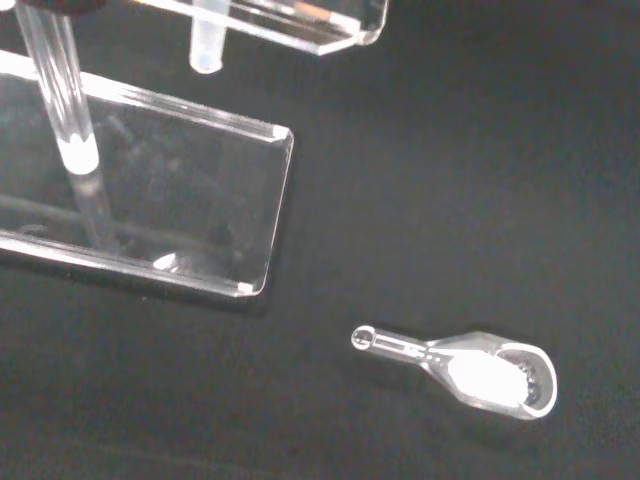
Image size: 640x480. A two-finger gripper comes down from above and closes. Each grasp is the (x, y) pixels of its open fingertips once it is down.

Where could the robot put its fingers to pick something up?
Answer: [[465, 423], [519, 310]]

